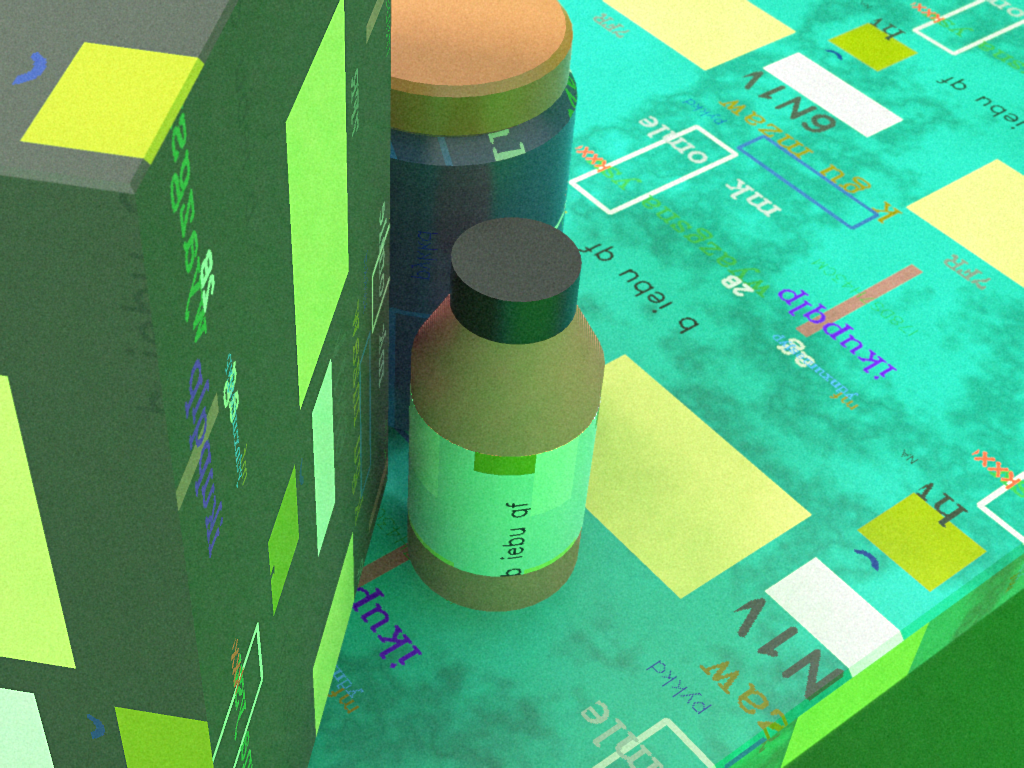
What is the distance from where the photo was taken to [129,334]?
19.4cm

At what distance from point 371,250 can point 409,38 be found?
6.3 cm

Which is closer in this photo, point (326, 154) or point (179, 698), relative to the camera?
point (179, 698)

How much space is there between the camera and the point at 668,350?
0.48m

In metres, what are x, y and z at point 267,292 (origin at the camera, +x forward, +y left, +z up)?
(0.252, 0.040, 0.015)

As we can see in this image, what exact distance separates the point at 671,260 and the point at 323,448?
8.59 inches

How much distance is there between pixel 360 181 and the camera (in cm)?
32.2

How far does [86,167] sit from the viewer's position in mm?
180

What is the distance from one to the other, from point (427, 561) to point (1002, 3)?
1.297 feet

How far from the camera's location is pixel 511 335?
348 millimetres

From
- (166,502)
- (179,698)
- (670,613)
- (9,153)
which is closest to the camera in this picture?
(9,153)

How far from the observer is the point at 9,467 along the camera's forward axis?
0.22 meters

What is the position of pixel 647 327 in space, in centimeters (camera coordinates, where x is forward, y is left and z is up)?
(49.0, -4.3, 1.8)

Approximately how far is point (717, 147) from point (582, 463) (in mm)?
218

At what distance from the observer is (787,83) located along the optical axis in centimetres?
59.6

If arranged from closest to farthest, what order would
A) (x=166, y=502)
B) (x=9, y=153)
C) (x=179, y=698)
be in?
(x=9, y=153) < (x=166, y=502) < (x=179, y=698)

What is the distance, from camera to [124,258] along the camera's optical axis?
0.608 feet

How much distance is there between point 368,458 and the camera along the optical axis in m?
0.39

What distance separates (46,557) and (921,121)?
437 millimetres

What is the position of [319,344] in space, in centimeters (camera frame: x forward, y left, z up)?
(30.4, 3.8, 0.8)

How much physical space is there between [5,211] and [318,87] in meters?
0.10

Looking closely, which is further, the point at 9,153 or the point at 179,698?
the point at 179,698
